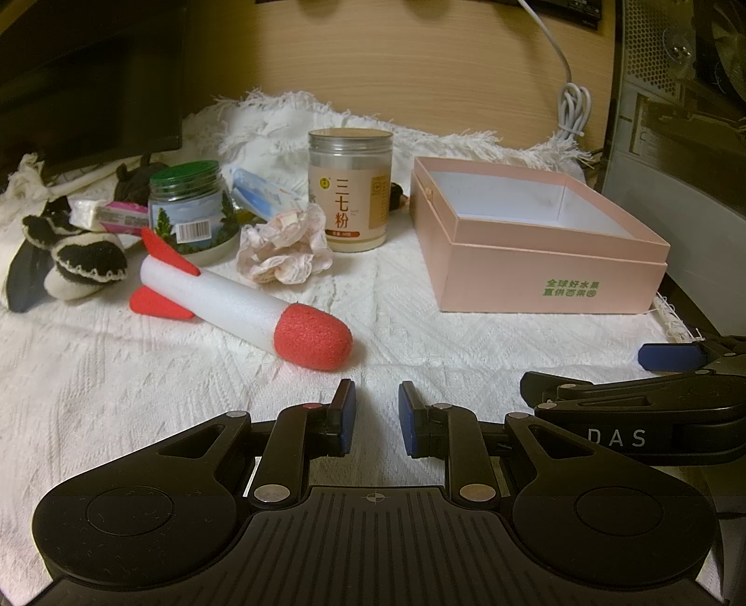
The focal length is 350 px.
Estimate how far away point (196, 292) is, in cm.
19.1
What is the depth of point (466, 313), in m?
0.229
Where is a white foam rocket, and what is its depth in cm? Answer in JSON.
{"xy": [233, 303], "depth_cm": 18.2}
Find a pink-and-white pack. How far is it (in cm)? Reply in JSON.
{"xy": [112, 217], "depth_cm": 23.5}
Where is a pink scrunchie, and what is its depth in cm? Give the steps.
Pixel: (285, 252)
Endpoints: (237, 265), (326, 237)
Apparent span = sqrt((326 - 237)^2 + (265 - 237)^2) = 93 px
True span: about 6.4 cm
Distance = focal length * true span / apparent span = 350 * 6.4 / 93 = 24.1 cm
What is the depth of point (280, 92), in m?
0.409
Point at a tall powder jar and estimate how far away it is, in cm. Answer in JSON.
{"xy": [350, 187], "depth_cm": 26.5}
